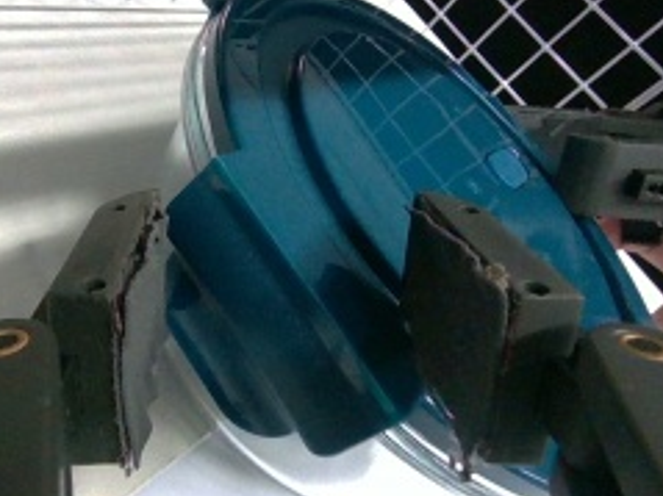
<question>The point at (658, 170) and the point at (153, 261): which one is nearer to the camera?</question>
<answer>the point at (153, 261)</answer>
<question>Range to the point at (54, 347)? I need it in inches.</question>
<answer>2.5 inches</answer>
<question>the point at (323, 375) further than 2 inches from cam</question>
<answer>yes</answer>
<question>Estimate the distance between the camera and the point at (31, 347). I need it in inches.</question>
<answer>2.4 inches</answer>
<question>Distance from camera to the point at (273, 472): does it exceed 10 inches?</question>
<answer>no</answer>
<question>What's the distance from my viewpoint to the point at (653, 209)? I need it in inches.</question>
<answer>8.1 inches</answer>
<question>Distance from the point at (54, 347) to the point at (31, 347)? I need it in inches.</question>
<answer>0.1 inches</answer>
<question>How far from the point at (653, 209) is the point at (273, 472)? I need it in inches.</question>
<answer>5.6 inches</answer>
